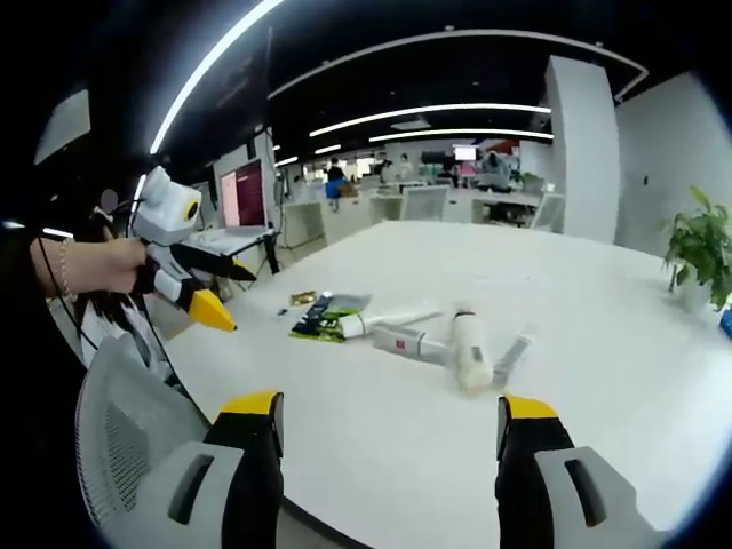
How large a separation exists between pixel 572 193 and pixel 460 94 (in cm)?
300.7

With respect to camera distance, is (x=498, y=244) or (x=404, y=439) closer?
(x=404, y=439)

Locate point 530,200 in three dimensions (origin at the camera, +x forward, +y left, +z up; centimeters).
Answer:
(224.5, -168.9, 96.7)

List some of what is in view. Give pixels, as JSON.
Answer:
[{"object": "grey mesh chair", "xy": [127, 423]}]

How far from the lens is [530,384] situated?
0.851 feet

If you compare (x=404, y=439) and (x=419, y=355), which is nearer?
(x=404, y=439)

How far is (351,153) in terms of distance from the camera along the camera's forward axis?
5298mm

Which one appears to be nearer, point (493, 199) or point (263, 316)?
point (263, 316)

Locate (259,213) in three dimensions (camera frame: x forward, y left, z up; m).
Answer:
(0.677, 0.392, 0.232)

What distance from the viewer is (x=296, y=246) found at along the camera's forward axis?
3.881m

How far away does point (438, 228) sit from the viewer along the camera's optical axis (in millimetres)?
1060

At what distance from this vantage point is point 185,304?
0.553ft

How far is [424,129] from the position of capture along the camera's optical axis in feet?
16.271

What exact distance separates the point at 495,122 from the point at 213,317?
6437 millimetres

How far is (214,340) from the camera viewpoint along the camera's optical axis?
0.417m

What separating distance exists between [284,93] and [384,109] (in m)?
2.209

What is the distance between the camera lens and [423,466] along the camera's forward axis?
0.629ft

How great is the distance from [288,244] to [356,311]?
3747 millimetres
